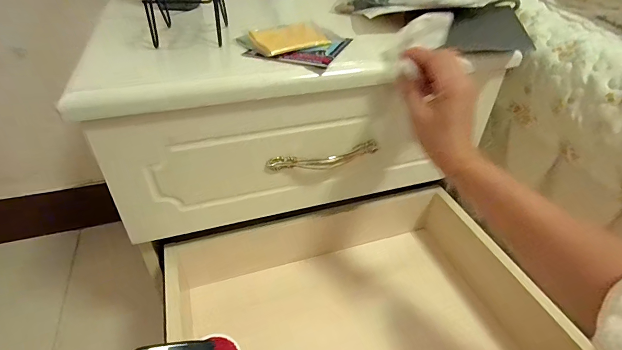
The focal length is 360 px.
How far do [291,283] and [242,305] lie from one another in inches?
3.01

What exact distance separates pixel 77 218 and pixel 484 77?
851 mm

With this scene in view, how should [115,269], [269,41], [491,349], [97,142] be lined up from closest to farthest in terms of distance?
[97,142]
[269,41]
[491,349]
[115,269]

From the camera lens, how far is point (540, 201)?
316 mm

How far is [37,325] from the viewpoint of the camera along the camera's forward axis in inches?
24.89

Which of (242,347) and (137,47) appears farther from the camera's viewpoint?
(242,347)

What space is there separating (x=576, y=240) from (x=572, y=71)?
238 millimetres

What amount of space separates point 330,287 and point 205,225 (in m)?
0.204

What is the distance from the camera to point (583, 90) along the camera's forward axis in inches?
16.26

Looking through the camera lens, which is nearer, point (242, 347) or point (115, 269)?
point (242, 347)

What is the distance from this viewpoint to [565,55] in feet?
1.426

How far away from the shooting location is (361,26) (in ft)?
1.650

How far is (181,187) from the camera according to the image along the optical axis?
40.4cm

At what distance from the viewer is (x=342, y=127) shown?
43.7 centimetres

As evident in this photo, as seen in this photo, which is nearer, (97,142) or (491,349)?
(97,142)

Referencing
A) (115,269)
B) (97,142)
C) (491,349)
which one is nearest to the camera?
(97,142)

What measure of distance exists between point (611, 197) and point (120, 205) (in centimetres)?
54.1

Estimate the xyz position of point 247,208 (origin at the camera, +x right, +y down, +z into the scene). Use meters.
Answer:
(-0.083, 0.044, 0.464)

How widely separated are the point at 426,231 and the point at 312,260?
0.695ft

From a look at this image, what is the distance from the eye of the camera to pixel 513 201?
1.069 feet

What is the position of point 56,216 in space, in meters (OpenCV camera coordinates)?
(-0.556, 0.091, 0.778)

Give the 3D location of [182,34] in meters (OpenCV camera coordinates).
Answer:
(-0.157, -0.171, 0.435)

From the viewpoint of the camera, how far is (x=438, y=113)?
1.132ft
